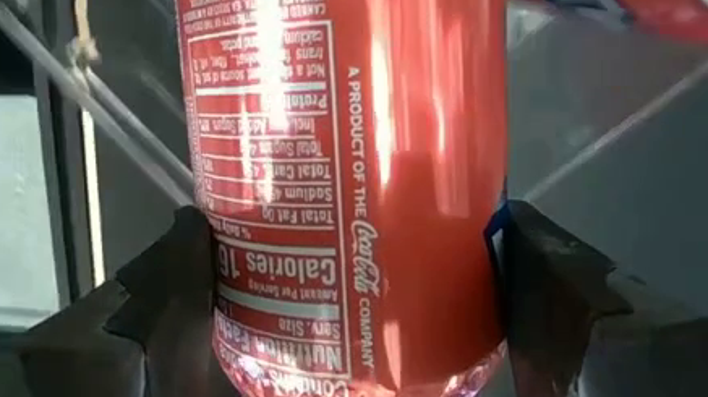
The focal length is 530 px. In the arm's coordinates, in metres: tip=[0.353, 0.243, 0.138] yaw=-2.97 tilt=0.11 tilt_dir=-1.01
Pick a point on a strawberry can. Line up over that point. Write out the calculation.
Strawberry can: at (344, 96)
Where the gripper would land: (327, 235)
Gap right in the picture ~ 0.000 m
Gap up in the picture ~ 0.035 m
Picture right, in the arm's axes = (cos(yaw), sin(yaw)) = (cos(-2.97), sin(-2.97)) = (-0.985, -0.171)
Picture up, in the arm's axes = (-sin(yaw), cos(yaw)) = (0.171, -0.985)
Move = gap right * picture right + gap up * picture up = 0.000 * (-0.985, -0.171) + 0.035 * (0.171, -0.985) = (0.006, -0.034) m
New position = tip + move = (0.353, 0.243) + (0.006, -0.034) = (0.359, 0.209) m
Distance to move = sqrt(0.006**2 + (-0.034)**2) = 0.035 m
Lined up before the move (within 0.02 m)? 0.035 >= 0.02, so no
